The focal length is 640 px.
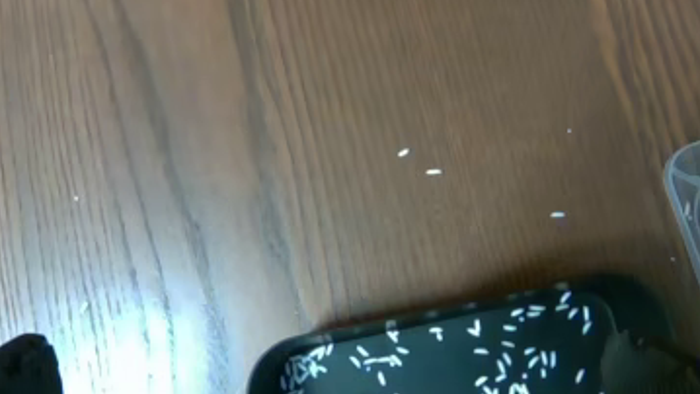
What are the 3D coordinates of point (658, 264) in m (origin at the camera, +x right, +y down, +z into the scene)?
(0.155, 0.033, 0.329)

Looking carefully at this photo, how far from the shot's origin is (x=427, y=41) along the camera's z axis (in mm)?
346

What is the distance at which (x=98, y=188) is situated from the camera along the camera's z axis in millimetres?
340

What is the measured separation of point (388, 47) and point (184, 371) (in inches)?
7.96

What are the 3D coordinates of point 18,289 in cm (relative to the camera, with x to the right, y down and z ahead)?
(-17.7, 4.9, 33.4)

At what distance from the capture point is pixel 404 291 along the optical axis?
1.083 feet

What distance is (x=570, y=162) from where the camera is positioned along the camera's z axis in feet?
1.104

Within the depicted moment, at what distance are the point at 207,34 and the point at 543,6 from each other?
0.188 metres

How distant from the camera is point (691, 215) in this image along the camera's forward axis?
32.8 centimetres

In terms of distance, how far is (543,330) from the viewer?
323 mm

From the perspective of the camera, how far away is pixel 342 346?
32.3 centimetres

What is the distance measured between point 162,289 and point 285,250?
0.067 metres

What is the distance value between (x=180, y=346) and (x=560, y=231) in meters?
0.204

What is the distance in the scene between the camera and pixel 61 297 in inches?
13.12

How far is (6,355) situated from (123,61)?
29.2cm

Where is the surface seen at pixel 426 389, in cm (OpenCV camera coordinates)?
(3.7, 9.3, 32.1)

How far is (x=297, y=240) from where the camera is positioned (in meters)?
0.335

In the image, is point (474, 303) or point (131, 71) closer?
point (474, 303)

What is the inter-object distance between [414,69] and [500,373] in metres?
0.162
